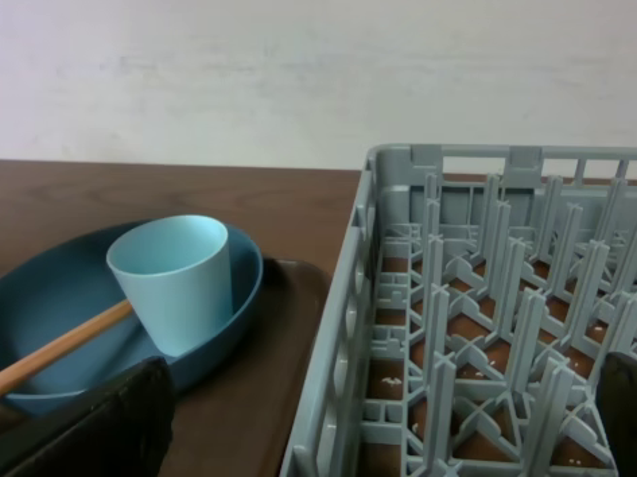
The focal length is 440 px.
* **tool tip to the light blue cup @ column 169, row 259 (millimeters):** 270
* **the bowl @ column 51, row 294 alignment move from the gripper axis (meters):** left by 0.259, down by 0.116
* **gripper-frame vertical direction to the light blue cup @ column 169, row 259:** down
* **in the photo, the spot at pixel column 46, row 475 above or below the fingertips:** below
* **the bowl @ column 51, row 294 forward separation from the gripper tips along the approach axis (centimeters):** 21.9
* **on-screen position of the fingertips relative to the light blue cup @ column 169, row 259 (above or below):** below
